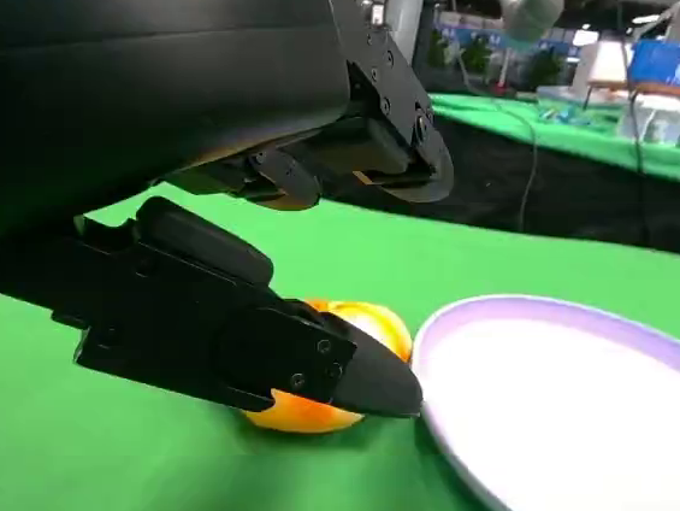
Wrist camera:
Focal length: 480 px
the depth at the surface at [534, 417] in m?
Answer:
The surface at [534, 417] appears at a camera distance of 0.241 m.
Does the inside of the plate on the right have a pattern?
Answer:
No, the inside of the plate looks plain white.
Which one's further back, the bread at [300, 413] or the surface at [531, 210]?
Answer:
From the camera's viewpoint, the farther of the bread at [300, 413] and the surface at [531, 210] is the surface at [531, 210].
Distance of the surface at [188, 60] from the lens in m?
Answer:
The camera is separated from the surface at [188, 60] by 0.062 m.
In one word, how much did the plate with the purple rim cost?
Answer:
Unknown
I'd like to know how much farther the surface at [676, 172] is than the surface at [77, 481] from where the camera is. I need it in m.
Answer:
The distance from the camera to the surface at [676, 172] exceeds that to the surface at [77, 481] by 0.588 m.
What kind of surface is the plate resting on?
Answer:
A plain green tabletop or cloth
